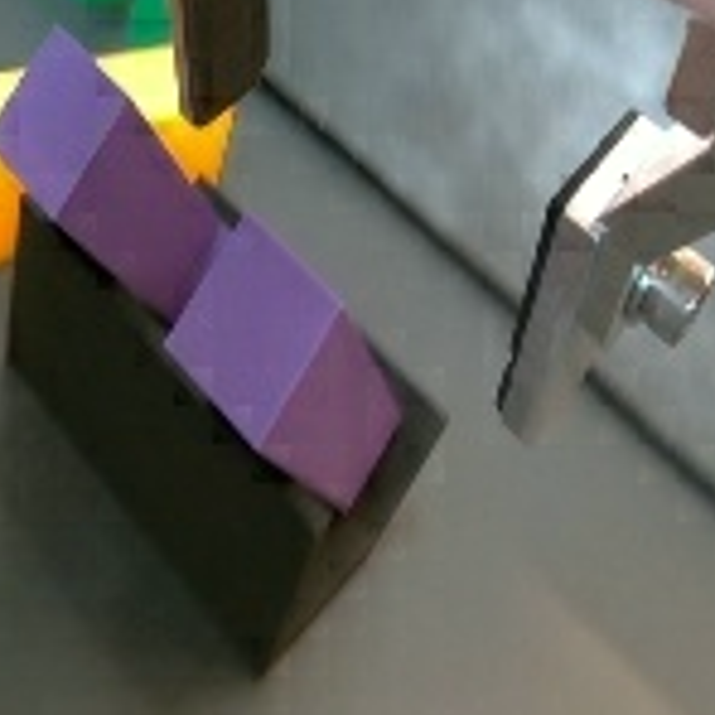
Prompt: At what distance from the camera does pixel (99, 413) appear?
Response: Roughly 8.9 inches from the viewpoint.

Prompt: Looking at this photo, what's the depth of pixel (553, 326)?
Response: Roughly 4.5 inches from the viewpoint.

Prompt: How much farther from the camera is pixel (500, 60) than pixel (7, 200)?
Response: My estimate is 6.6 inches.

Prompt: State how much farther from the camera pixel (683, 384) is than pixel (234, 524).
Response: 6.9 inches more distance.

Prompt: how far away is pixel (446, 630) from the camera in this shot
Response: Close to 9.9 inches.

